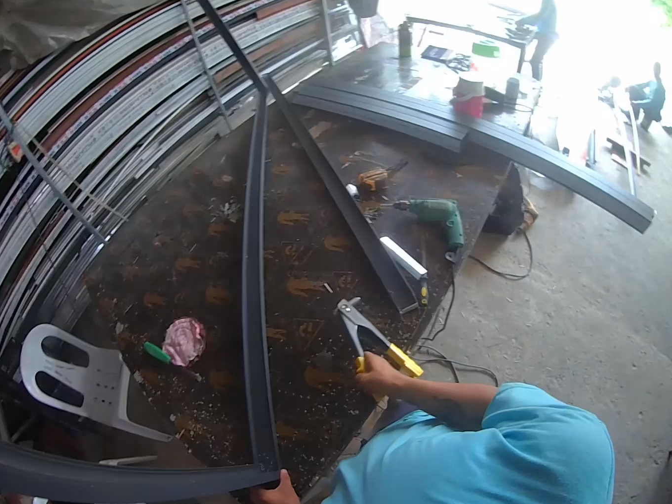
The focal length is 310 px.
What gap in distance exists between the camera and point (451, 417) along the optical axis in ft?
1.350

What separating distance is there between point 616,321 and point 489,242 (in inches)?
39.87

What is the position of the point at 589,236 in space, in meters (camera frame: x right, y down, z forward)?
(1.698, -0.103, 1.531)

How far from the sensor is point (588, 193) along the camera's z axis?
0.853 m

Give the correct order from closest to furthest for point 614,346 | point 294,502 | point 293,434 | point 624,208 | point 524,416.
1. point 524,416
2. point 294,502
3. point 293,434
4. point 624,208
5. point 614,346

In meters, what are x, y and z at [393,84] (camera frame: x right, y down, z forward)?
(0.292, -0.873, 1.408)

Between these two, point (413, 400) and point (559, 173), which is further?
point (559, 173)

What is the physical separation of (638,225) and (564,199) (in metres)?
1.090

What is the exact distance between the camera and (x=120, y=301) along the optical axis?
2.822 ft

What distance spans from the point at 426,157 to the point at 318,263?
0.563 metres

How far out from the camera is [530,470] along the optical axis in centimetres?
14.4

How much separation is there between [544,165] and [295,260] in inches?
36.90

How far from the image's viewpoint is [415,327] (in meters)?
0.703

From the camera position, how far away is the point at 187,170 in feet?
4.110

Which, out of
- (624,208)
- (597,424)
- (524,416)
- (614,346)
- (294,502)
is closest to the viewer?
(597,424)

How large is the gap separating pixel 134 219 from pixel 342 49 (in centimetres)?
218.0

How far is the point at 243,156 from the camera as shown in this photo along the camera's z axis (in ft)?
4.014

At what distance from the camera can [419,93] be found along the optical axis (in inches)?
51.69

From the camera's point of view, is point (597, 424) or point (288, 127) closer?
point (597, 424)

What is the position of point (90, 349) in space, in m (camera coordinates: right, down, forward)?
(-1.262, 0.489, 1.123)

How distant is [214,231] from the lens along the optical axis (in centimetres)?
98.3

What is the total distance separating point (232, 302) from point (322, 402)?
360 mm

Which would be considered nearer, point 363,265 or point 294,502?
point 294,502
